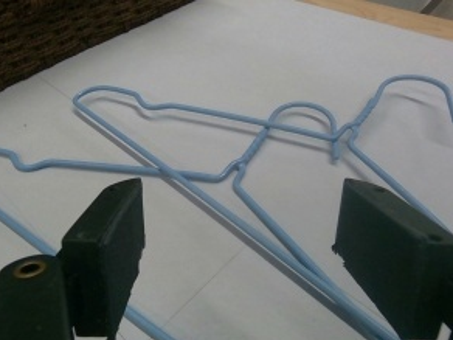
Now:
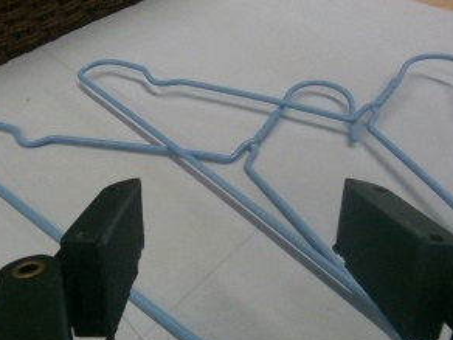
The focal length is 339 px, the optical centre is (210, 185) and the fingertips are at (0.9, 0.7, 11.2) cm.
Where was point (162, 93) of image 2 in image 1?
[153, 117]
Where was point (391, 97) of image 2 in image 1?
[369, 116]
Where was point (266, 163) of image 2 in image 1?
[253, 182]
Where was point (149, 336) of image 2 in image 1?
out of view
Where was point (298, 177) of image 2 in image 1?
[284, 194]
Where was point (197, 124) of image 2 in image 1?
[187, 146]
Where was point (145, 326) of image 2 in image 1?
out of view
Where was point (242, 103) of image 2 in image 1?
[230, 124]
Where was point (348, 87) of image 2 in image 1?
[329, 108]
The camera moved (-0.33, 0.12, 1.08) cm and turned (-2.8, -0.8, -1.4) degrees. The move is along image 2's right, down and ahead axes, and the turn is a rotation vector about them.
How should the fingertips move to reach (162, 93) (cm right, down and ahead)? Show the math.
In image 1: (153, 117)
Lens distortion: small
With the camera's turn undone = (153, 117) rotated by (2.8, 0.8, 1.4) degrees = (159, 98)
Parallax in y = 98 - 93 = 5 px, too small to triangulate
Estimated depth ≈ 26.8 cm
Right of the camera = (x - centre x) * depth / focal length = (162 - 210) * 26.8 / 339 = -3.8 cm
Down from the camera = (y - centre y) * depth / focal length = (93 - 185) * 26.8 / 339 = -7.3 cm
Offset = (right, down, depth) - fingertips = (-3.8, -7.3, 26.8) - (0.9, 0.7, 11.2) = (-4.7, -8.0, 15.6) cm
Is that point where the fingertips would close? no
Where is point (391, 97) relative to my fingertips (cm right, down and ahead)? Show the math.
In image 1: (369, 116)
Lens distortion: small, but the shift is too small to rely on once the turn is undone
Estimated depth ≈ 24.9 cm
Right of the camera ≈ 13.5 cm
Down from the camera ≈ -6.6 cm
Offset = (right, down, depth) - fingertips = (13.5, -6.6, 24.9) - (0.9, 0.7, 11.2) = (12.6, -7.3, 13.7) cm
Is that point where the fingertips would close? no
